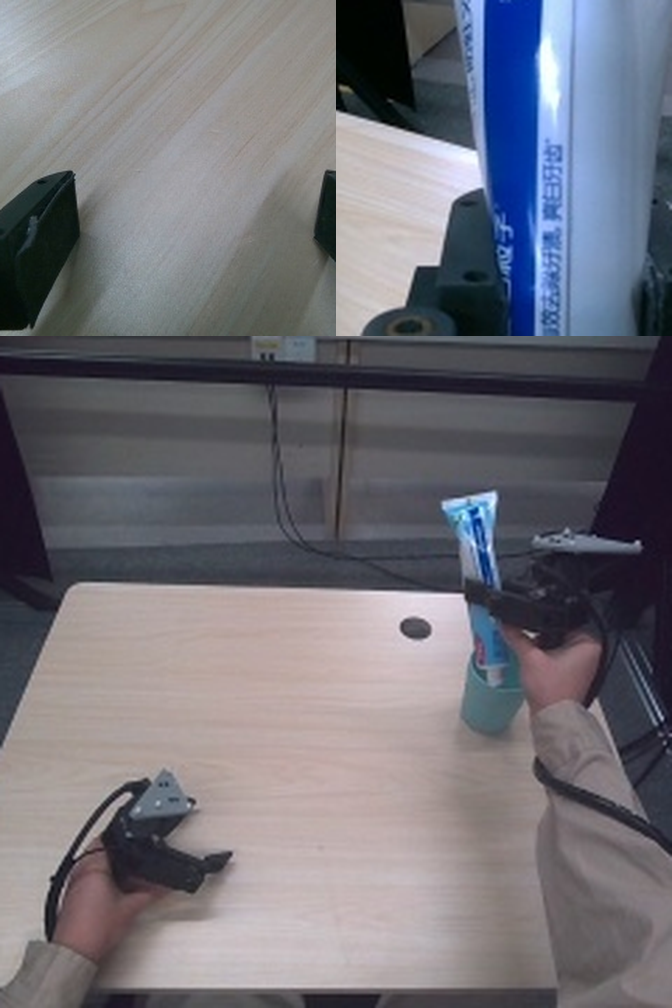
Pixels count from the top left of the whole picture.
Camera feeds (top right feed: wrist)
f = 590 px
Camera distance of pixel (393,323)? Reply in plain English. Pixel (393,323) sits about 2.8 inches away.
What distance separates pixel (616,76) from the camera? Reply in plain English. 3.1 inches, roughly.
does the camera sit more than 1 inch from the tube at (579,149) Yes.
Please compute the straight-line distance between pixel (608,305) and the tube at (579,149). Reply in plain English. It's about 0.8 inches.
Estimate the distance from the camera to pixel (670,132). Reply in plain English. Close to 59.1 inches.
Quick one: depth of pixel (608,305)? Reply in plain English. Somewhere near 3.1 inches.
